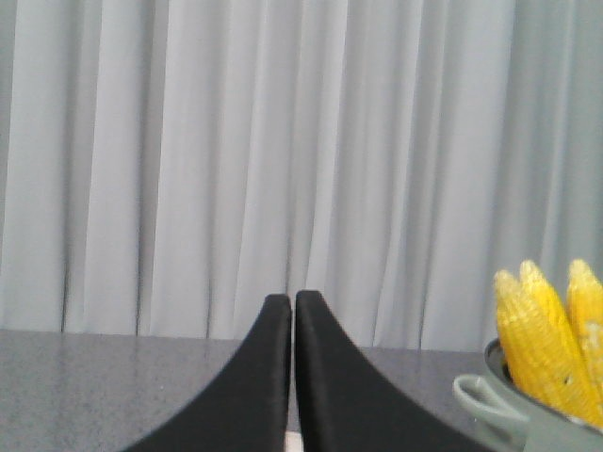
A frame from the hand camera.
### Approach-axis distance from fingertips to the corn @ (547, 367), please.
approx. 19.4 centimeters

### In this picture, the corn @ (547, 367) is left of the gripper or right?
right

